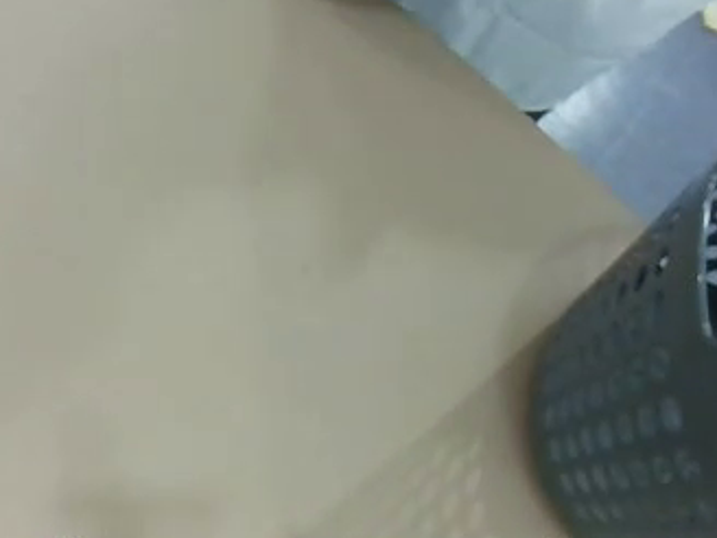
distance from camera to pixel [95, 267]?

0.435m.

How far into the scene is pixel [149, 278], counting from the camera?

About 0.441m from the camera.

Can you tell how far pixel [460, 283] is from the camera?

About 0.492m.

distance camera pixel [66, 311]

Estimated at 0.421m.

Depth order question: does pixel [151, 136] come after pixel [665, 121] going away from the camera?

no

